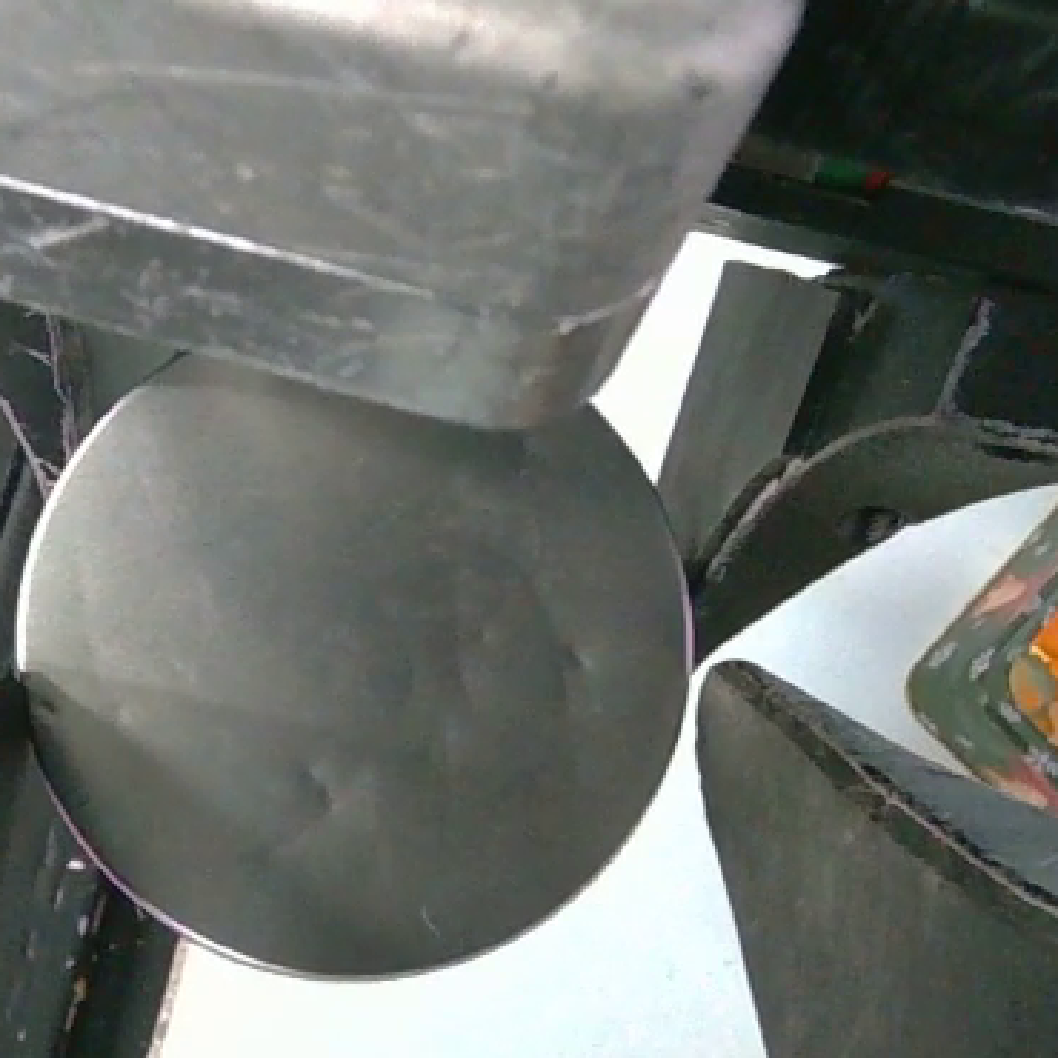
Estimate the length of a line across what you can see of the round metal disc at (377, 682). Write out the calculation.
True span ≈ 7.9 cm
Opposite edges: (21, 636), (679, 722)
Apparent span = sqrt((679 - 21)^2 + (722 - 636)^2) = 664 px
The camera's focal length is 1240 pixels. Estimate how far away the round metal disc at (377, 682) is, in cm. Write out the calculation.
Distance from the camera = focal length * true span / apparent span = 1240 * 7.9 / 664 = 14.8 cm
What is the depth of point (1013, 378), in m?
0.096
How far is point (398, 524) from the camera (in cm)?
14.9
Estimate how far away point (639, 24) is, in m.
0.038
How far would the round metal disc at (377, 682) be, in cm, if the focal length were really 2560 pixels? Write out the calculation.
Distance from the camera = focal length * true span / apparent span = 2560 * 7.9 / 664 = 30.5 cm
